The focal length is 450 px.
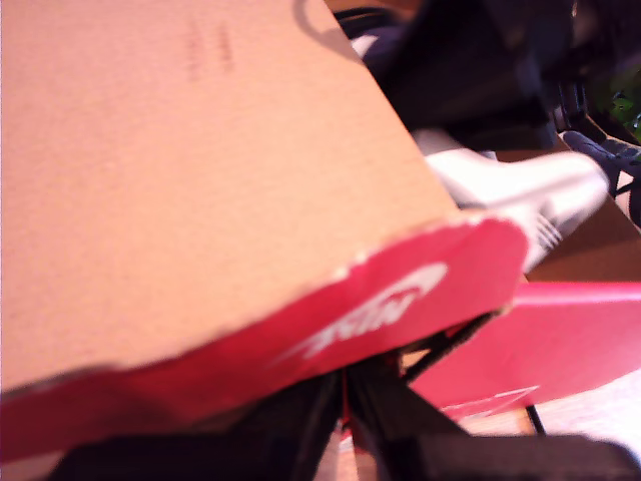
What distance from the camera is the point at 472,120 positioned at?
0.163 metres

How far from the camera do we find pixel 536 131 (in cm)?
16.9

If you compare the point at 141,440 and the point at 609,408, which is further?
the point at 609,408

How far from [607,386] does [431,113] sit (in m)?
0.254

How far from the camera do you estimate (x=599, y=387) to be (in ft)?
0.990

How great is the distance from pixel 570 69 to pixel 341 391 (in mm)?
125

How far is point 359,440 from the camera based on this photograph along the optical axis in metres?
0.105

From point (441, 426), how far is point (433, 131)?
11.7 centimetres

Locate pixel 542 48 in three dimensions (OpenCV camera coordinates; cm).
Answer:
(6.1, -5.9, 13.2)

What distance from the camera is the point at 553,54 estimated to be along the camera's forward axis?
0.444 ft

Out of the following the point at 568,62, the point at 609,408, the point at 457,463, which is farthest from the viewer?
the point at 609,408

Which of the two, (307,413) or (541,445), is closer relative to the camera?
(541,445)

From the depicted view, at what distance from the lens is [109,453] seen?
2.21 inches

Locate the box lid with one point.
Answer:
[201,181]

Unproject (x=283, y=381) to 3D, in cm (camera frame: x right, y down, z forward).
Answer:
(-1.0, 2.8, 9.5)

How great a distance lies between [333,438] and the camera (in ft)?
0.349

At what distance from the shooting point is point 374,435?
0.084 meters

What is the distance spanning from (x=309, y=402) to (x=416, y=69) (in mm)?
118
